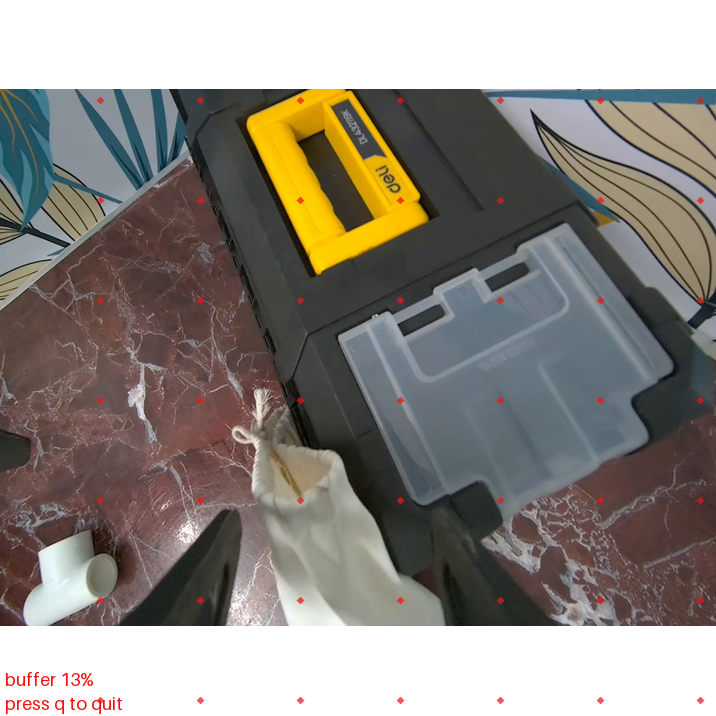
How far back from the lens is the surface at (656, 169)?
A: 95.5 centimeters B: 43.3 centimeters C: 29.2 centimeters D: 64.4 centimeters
C
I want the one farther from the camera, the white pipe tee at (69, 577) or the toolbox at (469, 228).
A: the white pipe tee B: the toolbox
A
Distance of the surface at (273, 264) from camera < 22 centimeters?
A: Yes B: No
A
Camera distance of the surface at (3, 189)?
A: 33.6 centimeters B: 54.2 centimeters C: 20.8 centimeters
A
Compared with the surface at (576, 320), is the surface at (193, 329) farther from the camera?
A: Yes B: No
A
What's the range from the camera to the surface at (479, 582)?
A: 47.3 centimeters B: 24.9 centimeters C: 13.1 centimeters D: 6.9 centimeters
D
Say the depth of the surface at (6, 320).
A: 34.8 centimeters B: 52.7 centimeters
A
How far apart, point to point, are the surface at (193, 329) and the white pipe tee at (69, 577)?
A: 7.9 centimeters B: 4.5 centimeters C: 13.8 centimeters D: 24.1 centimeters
D
